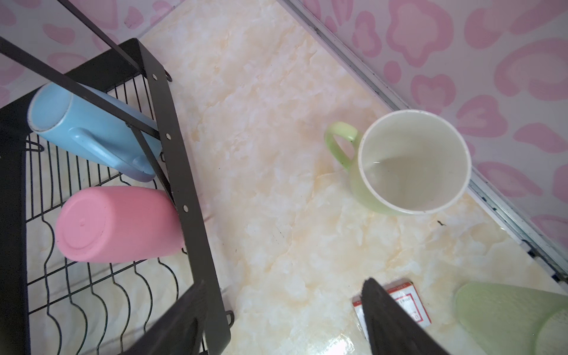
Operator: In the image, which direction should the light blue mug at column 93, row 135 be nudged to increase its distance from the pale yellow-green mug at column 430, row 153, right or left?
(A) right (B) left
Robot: (B) left
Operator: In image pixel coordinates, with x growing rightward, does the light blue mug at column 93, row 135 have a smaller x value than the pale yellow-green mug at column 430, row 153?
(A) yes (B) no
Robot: (A) yes
